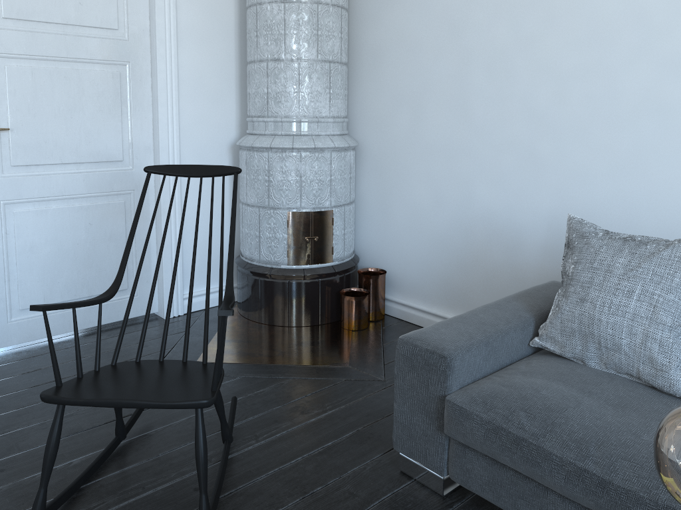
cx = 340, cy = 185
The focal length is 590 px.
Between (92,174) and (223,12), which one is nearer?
(92,174)

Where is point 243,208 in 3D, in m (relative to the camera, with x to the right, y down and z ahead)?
(-0.57, 0.14, 3.46)

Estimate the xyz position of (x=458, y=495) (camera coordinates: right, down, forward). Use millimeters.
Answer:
(378, 994, 1876)

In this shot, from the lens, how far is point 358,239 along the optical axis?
12.2 feet

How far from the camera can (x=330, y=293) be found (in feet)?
11.1

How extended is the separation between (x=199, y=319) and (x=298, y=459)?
157 centimetres

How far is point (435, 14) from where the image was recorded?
315cm

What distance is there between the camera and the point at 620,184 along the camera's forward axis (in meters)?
2.49

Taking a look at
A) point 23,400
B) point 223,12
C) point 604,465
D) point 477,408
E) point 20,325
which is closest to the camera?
point 604,465

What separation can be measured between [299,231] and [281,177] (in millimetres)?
321

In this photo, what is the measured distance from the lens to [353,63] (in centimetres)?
365

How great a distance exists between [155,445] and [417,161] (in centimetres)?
195

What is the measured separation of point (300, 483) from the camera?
1928mm

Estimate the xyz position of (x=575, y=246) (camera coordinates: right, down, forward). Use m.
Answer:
(0.83, 0.22, 2.08)

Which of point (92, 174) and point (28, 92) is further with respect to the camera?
point (92, 174)

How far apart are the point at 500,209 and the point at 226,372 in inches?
61.1

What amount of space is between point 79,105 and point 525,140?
7.53ft

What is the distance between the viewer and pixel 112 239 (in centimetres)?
328

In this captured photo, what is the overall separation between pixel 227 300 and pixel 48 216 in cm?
156

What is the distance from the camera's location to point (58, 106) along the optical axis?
303 centimetres

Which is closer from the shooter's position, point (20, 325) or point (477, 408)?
point (477, 408)

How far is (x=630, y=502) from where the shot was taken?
1.37m

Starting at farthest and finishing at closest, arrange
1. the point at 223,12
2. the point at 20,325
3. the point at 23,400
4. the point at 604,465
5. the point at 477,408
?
the point at 223,12
the point at 20,325
the point at 23,400
the point at 477,408
the point at 604,465
